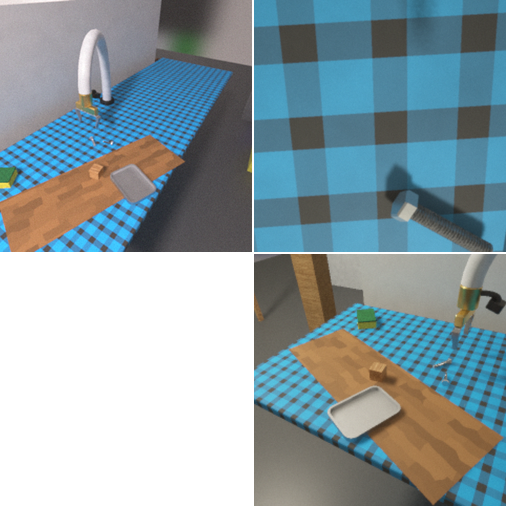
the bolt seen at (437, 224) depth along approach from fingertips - 6 cm
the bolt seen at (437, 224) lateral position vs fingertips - right: 4 cm
